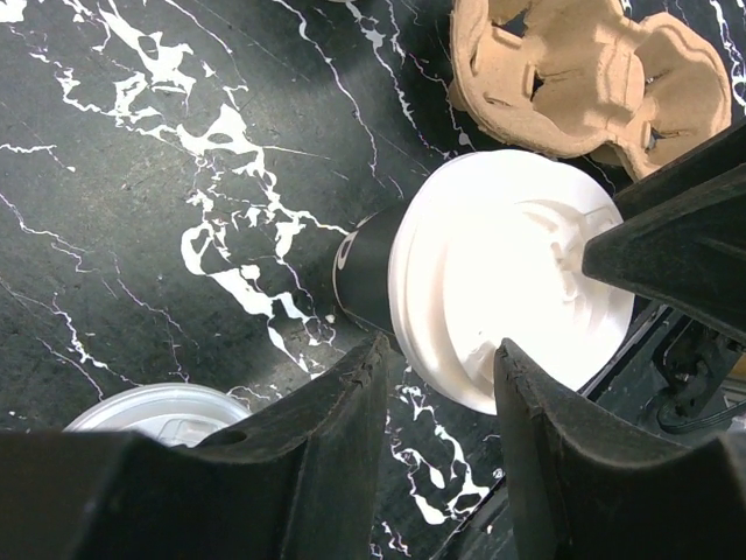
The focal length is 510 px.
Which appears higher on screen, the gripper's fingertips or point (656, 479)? the gripper's fingertips
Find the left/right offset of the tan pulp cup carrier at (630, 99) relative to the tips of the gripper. right 4.1 in
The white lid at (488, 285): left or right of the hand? right
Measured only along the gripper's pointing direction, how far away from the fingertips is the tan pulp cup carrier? approx. 6.9 in
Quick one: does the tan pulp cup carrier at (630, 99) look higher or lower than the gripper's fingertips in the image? higher
